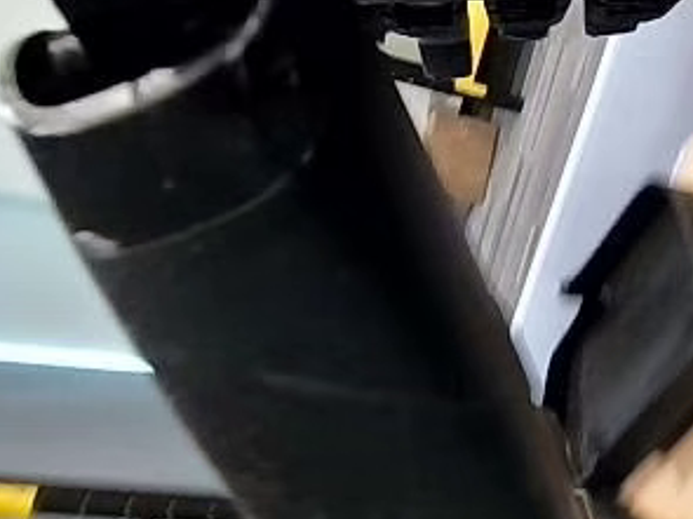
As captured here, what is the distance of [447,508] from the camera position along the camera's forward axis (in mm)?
76

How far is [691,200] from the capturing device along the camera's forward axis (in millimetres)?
429

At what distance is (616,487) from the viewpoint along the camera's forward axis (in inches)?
20.06

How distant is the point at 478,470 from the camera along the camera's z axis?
74 mm

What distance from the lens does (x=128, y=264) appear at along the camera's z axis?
63mm

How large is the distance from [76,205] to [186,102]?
0.51 inches

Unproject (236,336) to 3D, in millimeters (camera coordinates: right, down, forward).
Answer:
(-9, 7, 66)

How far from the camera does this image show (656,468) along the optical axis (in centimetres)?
47.3

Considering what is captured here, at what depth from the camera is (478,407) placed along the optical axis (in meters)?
0.071

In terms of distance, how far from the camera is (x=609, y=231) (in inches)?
20.37

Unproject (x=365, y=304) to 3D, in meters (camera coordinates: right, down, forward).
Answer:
(0.002, 0.004, 0.063)

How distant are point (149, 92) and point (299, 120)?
0.011m

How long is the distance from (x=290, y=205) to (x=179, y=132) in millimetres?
10

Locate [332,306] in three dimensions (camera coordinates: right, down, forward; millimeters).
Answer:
(-1, 4, 63)

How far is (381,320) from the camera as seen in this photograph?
64 mm

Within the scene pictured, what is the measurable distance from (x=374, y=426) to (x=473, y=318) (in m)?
0.014
